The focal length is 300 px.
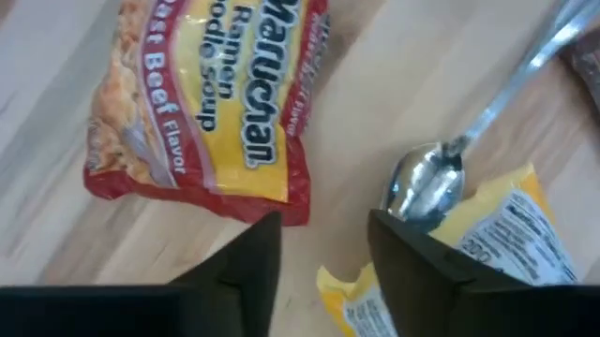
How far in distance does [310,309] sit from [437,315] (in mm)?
117

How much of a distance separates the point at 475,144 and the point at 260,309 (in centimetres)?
15.0

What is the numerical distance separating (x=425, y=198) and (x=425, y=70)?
73 millimetres

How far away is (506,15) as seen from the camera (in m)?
0.17

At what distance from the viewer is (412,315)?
0.246 feet

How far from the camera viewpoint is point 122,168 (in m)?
0.15

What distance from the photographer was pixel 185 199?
0.499 ft

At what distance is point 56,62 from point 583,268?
317mm

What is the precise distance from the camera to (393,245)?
85 mm

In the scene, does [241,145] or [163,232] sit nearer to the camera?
[241,145]

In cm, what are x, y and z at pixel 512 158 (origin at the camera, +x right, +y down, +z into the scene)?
(11.7, -0.7, 16.7)

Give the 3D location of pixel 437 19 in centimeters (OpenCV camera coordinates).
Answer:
(7.6, -8.5, 16.8)

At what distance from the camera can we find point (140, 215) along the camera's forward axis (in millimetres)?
170

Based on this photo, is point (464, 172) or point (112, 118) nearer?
point (112, 118)

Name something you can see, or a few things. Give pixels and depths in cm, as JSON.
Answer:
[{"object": "red ramen pack", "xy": [207, 103], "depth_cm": 12.4}, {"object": "spoon", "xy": [427, 183], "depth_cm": 14.9}, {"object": "yellow ramen pack", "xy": [487, 253], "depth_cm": 12.5}]

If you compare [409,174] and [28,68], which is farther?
[28,68]

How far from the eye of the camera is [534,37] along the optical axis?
0.547ft

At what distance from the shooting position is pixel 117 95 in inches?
5.29
